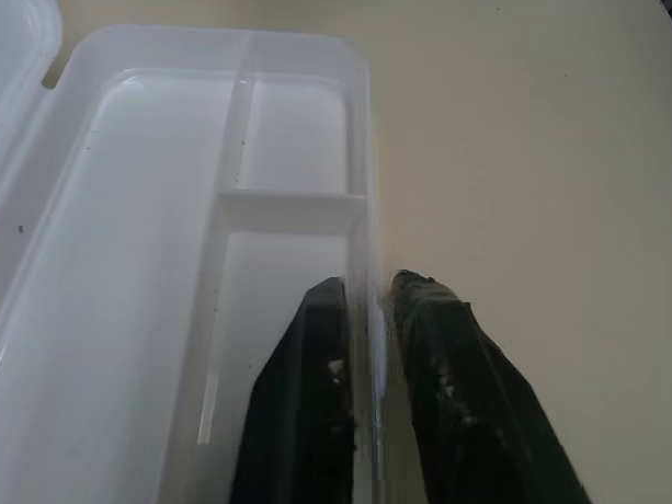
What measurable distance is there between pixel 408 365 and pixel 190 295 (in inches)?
2.20

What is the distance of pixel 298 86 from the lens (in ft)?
0.50

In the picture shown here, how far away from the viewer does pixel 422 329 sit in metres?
0.08

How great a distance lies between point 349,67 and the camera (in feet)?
0.51

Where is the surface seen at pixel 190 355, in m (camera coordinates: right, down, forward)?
(-0.033, 0.024, 0.100)

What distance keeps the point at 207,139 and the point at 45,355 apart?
2.97 inches

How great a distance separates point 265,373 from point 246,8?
0.436 ft

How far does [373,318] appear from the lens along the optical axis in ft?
0.35

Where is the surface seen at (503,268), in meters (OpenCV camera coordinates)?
(0.042, 0.004, 0.110)

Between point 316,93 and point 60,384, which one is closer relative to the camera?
point 60,384

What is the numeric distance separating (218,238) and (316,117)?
0.183ft

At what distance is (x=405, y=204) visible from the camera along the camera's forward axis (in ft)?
0.37

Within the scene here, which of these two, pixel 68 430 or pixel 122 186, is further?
pixel 122 186

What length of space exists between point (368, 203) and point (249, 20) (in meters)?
0.08

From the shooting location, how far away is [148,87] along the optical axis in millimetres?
149

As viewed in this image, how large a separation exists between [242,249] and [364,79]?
75 mm

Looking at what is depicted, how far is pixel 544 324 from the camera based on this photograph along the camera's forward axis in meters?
0.10

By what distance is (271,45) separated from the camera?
0.15m

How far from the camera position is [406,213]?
11.3cm

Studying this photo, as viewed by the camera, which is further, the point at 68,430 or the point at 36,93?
the point at 36,93

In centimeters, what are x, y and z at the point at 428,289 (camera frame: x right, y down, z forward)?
(2.1, 0.9, 9.8)
